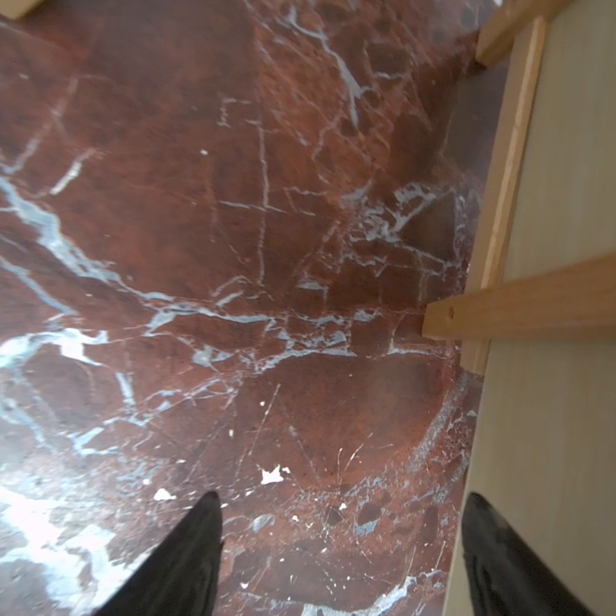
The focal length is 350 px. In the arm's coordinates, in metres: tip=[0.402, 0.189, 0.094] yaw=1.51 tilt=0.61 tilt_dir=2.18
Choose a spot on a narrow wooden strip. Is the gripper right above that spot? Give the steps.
Narrow wooden strip: pixel (527, 52)
Going straight down, the gripper lands at: (259, 404)
Offset right in the picture ≈ 0.119 m
Offset up in the picture ≈ 0.158 m
Picture right, in the arm's axes = (cos(yaw), sin(yaw)) = (cos(1.51), sin(1.51)) = (0.061, 0.998)
Picture up, in the arm's axes = (-sin(yaw), cos(yaw)) = (-0.998, 0.061)
Move = offset right × picture right + offset up × picture up = 0.119 × (0.061, 0.998) + 0.158 × (-0.998, 0.061) = (-0.150, 0.128) m
New position = tip + move = (0.402, 0.189) + (-0.150, 0.128) = (0.252, 0.317) m
Distance to move = √((-0.150)² + 0.128²) = 0.197 m
Lined up (within 0.02 m)? 0.197 ≥ 0.02, so no
